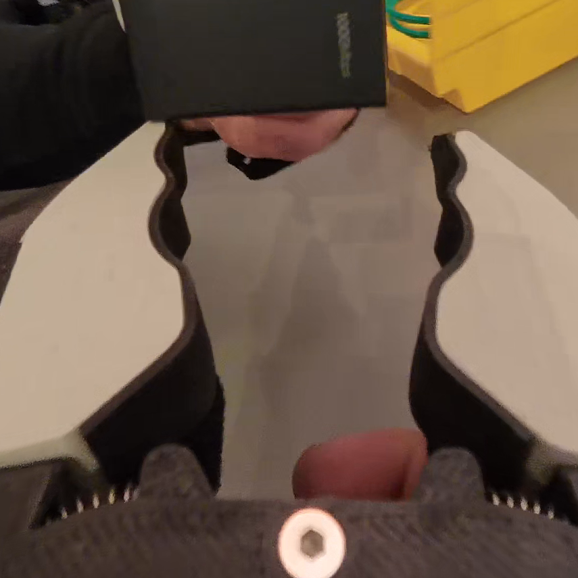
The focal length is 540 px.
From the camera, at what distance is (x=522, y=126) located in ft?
1.067

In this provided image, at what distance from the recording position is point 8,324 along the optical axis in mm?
79

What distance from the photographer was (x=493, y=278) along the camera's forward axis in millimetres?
83

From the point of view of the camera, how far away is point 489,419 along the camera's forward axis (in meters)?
0.069

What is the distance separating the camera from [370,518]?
0.187ft

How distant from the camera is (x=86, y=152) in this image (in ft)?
1.138

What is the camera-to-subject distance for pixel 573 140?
0.978 feet
